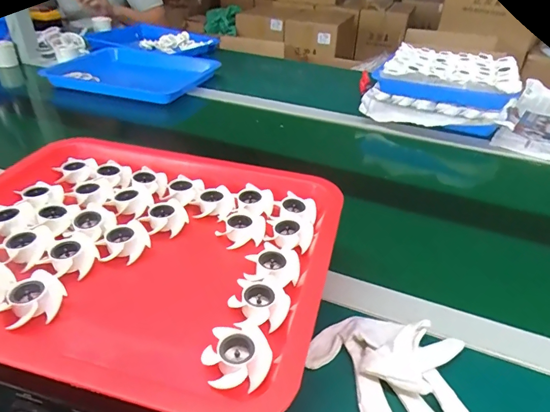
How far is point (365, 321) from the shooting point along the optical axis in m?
0.365

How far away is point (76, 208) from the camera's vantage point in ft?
1.219

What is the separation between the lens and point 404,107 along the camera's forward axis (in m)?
0.762

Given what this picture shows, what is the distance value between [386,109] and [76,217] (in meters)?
0.600

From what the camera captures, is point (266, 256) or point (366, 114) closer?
point (266, 256)

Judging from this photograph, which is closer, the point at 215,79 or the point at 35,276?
the point at 35,276

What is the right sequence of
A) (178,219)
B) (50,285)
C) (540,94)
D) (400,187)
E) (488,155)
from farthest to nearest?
(540,94), (488,155), (400,187), (178,219), (50,285)

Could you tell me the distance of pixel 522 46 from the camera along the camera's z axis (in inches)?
85.79

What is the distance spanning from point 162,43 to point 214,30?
1655 mm

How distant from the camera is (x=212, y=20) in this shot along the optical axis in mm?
2592

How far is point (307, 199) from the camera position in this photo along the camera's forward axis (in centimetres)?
39.9

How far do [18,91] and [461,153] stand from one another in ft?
3.402

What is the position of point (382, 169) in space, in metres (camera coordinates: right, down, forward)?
(0.232, -0.079, 0.866)

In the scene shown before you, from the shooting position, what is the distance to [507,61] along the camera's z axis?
2.869 feet

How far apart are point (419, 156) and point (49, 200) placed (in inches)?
26.79

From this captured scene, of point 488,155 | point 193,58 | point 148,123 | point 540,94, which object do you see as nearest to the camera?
point 488,155

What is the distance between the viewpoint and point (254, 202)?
398 mm

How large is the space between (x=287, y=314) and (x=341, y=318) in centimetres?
10.4

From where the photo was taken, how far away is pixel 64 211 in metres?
0.367

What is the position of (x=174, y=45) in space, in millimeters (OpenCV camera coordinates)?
(-295, -471, 1184)

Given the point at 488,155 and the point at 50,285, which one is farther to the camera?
the point at 488,155

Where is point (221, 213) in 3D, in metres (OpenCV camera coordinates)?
(-0.052, 0.008, 0.393)

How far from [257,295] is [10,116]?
881 millimetres
